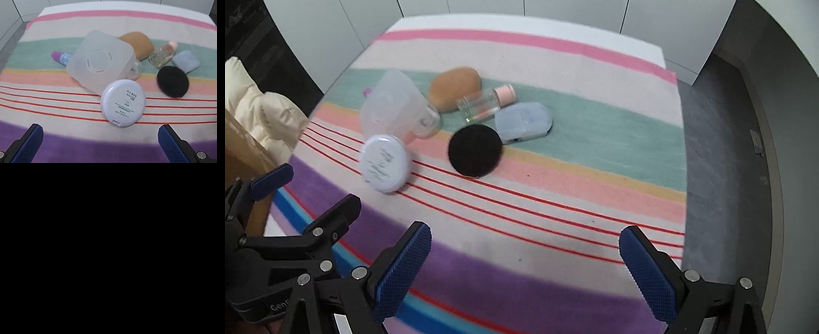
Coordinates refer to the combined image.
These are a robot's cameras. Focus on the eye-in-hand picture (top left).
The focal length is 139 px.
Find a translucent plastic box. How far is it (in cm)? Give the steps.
Pixel: (101, 62)
Opposite edges: (86, 88), (120, 39)
Apparent size = sqrt((120 - 86)**2 + (88 - 39)**2) = 60 px
True size ~ 8.2 cm
Distance from the camera = focal length * true size / apparent size = 139 * 8.2 / 60 = 19.0 cm
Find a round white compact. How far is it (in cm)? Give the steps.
Pixel: (123, 103)
Opposite edges: (123, 79), (123, 127)
Apparent size = 127 - 79 = 48 px
True size ~ 5.7 cm
Distance from the camera = focal length * true size / apparent size = 139 * 5.7 / 48 = 16.5 cm
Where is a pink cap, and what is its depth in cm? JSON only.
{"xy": [173, 45], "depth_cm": 20.9}
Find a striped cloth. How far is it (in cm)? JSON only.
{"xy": [78, 147], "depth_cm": 16.3}
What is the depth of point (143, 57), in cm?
22.0
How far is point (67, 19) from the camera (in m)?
0.315
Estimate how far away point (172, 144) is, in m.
0.081
